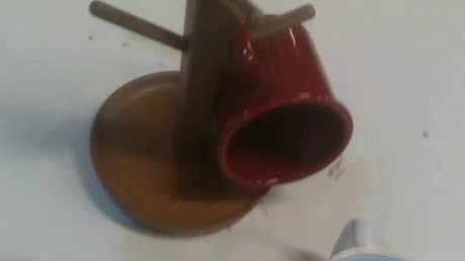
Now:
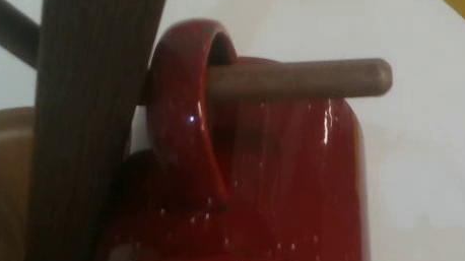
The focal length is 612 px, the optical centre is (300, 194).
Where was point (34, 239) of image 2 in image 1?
[184, 130]
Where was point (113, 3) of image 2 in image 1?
[216, 21]
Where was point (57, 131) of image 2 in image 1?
[197, 74]
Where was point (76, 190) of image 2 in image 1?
[203, 98]
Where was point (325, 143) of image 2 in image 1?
[295, 45]
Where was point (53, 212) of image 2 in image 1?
[193, 113]
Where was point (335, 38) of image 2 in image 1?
out of view
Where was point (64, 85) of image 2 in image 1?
[200, 55]
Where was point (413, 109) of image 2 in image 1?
[335, 7]
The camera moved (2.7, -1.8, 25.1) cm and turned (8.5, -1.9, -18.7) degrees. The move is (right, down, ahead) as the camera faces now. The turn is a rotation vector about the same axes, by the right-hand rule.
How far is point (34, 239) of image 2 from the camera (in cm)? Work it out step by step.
Match in image 1: (184, 130)
Lens distortion: small
Without the rotation = (184, 130) rotated by (-8.5, 1.9, 18.7) degrees = (217, 189)
Shift in x = 217 - 34 = 183 px
Pixels from centre = 217 - 300 = -83 px
Depth = (focal length * move right - pixels from centre * move ahead) / shift = (612 * 2.7 - (-83) * 25.1) / 183 = (1652.4 - (-2083.3)) / 183 = 3735.7 / 183 = 20.4 cm
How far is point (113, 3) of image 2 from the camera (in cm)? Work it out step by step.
Match in image 1: (216, 21)
Lens distortion: small
Without the rotation = (216, 21) rotated by (-8.5, 1.9, 18.7) degrees = (282, 101)
Shift in x = 282 - 113 = 169 px
Pixels from centre = 282 - 300 = -18 px
Depth = (focal length * move right - pixels from centre * move ahead) / shift = (612 * 2.7 - (-18) * 25.1) / 169 = (1652.4 - (-451.8)) / 169 = 2104.2 / 169 = 12.5 cm
